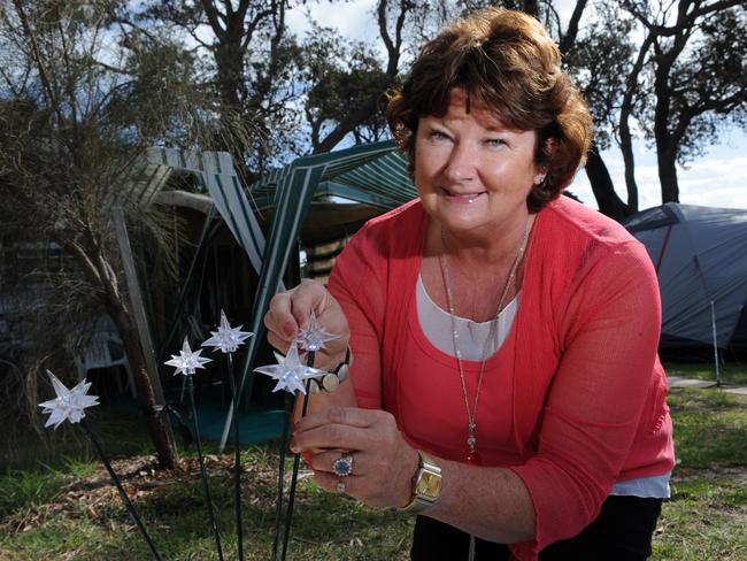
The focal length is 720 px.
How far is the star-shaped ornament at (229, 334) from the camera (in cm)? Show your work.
Endpoints: (226, 314), (201, 346)
Real span ≈ 6.0 cm
Span in pixels = √((226 − 201)² + (346 − 314)²) = 41 px
Depth = focal length × real span ÷ span in pixels = 720 × 6.0 ÷ 41 = 105.4 cm
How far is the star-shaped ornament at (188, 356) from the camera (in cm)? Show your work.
Endpoints: (197, 350), (176, 374)
Real span ≈ 5.1 cm
Span in pixels = √((197 − 176)² + (374 − 350)²) = 32 px
Depth = focal length × real span ÷ span in pixels = 720 × 5.1 ÷ 32 = 114.7 cm
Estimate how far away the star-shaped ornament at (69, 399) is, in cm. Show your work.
Endpoints: (38, 404), (99, 403)
Real span ≈ 7.9 cm
Span in pixels = √((99 − 38)² + (404 − 403)²) = 61 px
Depth = focal length × real span ÷ span in pixels = 720 × 7.9 ÷ 61 = 93.2 cm
